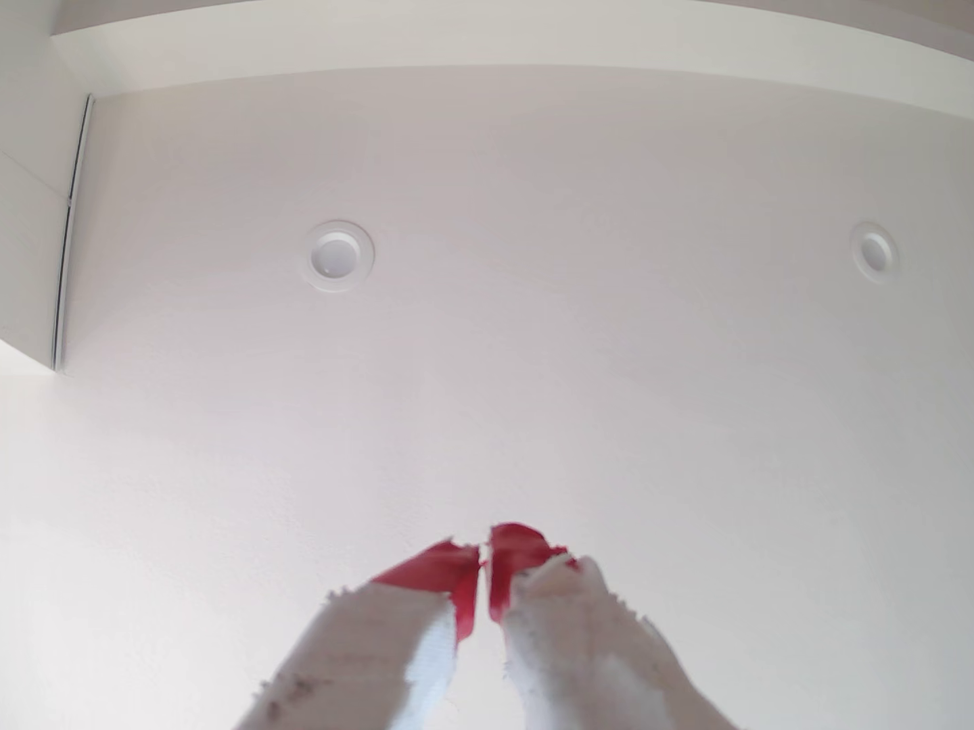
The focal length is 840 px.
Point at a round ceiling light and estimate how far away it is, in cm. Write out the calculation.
Location: (337, 259)
Edge pixels: (307, 249), (371, 265)
Span in the image = sqrt((371 - 307)^2 + (265 - 249)^2) = 66 px
True span: about 4.5 cm
Depth = focal length * true span / span in the image = 840 * 4.5 / 66 = 57.3 cm
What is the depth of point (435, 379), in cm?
52.4
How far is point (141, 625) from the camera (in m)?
0.509
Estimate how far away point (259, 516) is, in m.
0.517
